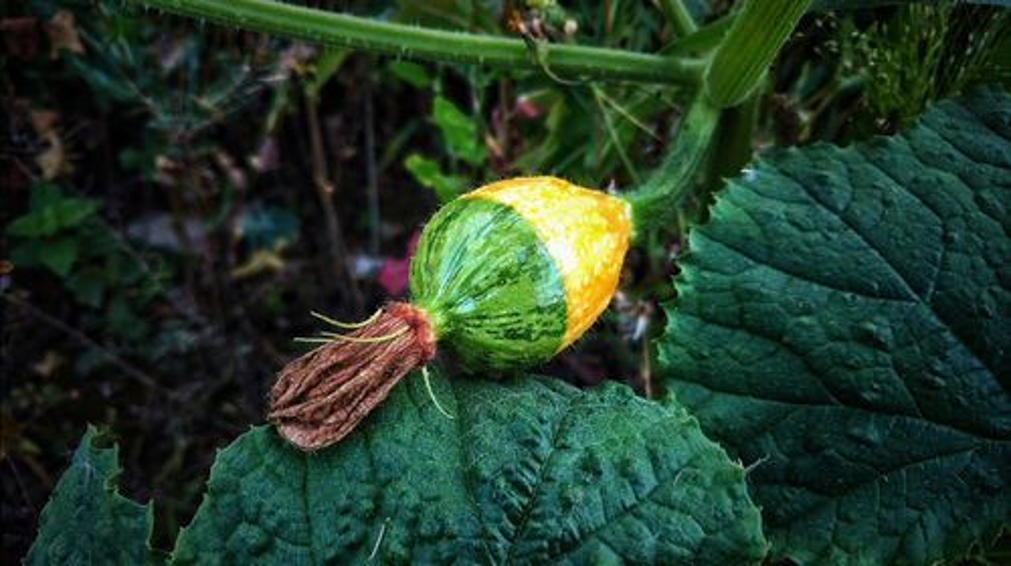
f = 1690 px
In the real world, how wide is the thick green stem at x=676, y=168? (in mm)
About 9 millimetres, judging by the image.
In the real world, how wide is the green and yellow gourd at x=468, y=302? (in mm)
About 36 millimetres, judging by the image.
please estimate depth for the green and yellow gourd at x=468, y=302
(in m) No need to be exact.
0.36 metres.
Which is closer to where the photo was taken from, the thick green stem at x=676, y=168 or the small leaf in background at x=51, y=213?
I'd say the thick green stem.
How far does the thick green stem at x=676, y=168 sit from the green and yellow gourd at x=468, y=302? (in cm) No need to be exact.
9 centimetres
